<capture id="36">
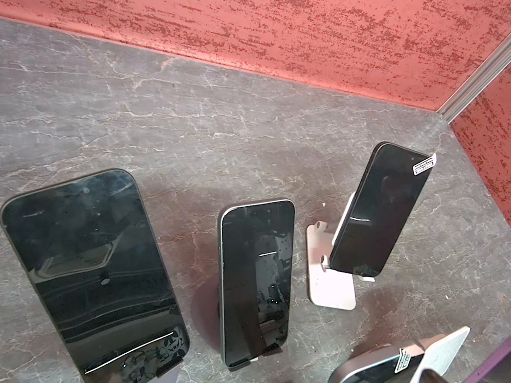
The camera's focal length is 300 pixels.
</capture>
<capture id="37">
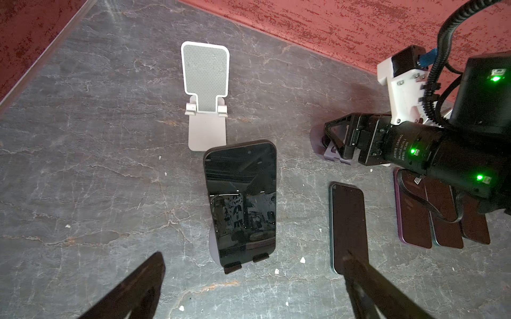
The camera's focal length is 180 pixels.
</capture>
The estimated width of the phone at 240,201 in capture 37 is 72 mm.
